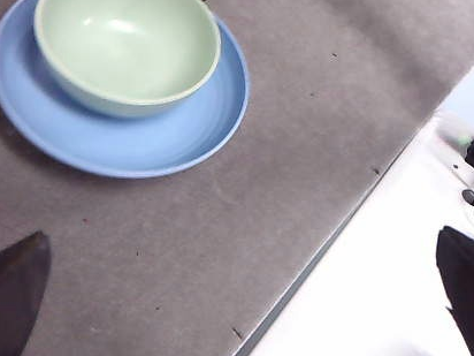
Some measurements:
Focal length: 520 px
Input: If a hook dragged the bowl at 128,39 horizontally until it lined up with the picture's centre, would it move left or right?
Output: right
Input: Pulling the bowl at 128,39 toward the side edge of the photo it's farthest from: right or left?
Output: right
